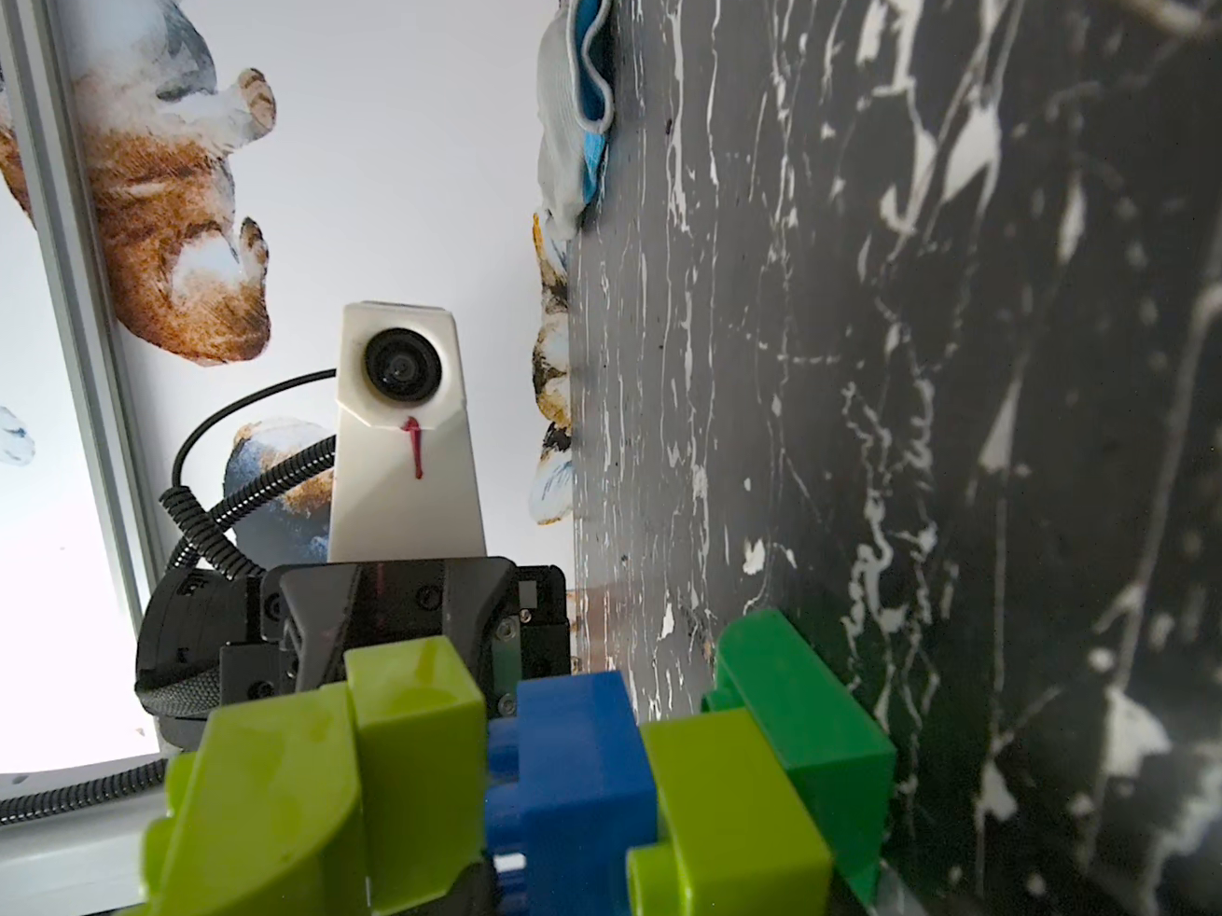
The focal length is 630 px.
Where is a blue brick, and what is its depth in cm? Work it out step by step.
Position in the image: (582, 795)
Endpoints: (520, 836), (655, 802)
Apparent span = √((655 - 520)² + (836 - 802)²) = 139 px
Physical span ≈ 1.8 cm
Distance from the camera = focal length · physical span / apparent span = 630 · 1.8 / 139 = 8.2 cm
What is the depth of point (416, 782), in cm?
8.8
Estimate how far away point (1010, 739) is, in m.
0.069
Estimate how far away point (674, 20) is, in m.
0.179
